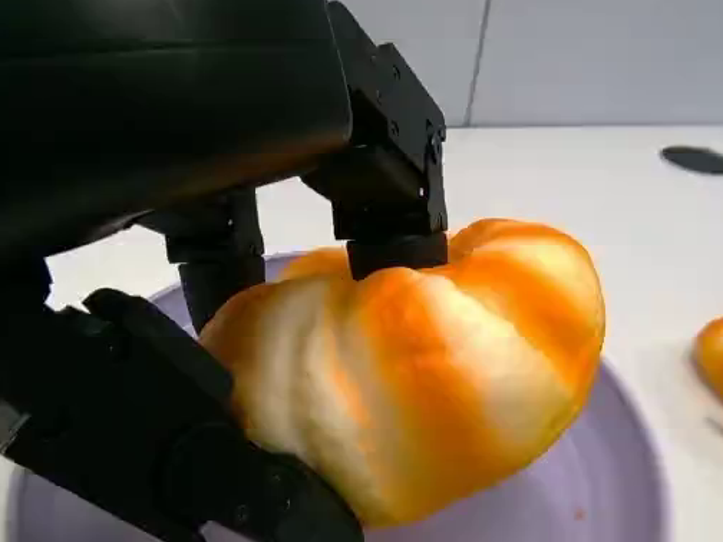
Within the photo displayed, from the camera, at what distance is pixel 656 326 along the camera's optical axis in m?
0.264

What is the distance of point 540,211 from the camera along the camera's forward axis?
35.2cm

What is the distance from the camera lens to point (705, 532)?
179 millimetres

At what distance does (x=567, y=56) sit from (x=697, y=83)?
12.1cm

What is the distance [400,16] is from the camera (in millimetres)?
408

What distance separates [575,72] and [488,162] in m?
0.117

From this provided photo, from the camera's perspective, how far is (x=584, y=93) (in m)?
0.461

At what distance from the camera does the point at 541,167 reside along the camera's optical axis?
407mm

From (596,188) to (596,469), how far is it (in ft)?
0.806

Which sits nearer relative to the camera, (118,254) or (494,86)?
(118,254)

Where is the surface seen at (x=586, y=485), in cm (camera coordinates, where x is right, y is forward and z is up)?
(7.2, 17.8, -6.9)

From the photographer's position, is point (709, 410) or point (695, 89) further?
point (695, 89)

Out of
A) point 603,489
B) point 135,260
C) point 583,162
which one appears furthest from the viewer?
point 583,162

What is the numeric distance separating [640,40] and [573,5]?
6.7 cm

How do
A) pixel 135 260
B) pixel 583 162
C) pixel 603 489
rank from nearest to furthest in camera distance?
pixel 603 489
pixel 135 260
pixel 583 162

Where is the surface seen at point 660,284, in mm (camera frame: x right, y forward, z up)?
(155, 292, -7)

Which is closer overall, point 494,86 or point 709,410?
point 709,410

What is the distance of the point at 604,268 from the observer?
0.302 meters

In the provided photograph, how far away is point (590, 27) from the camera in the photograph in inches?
16.88

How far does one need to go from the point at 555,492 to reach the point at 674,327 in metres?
0.128

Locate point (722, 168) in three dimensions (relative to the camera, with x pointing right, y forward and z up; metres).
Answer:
(0.261, 0.409, 0.075)

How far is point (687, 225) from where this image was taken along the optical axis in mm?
341

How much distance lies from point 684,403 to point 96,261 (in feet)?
0.943
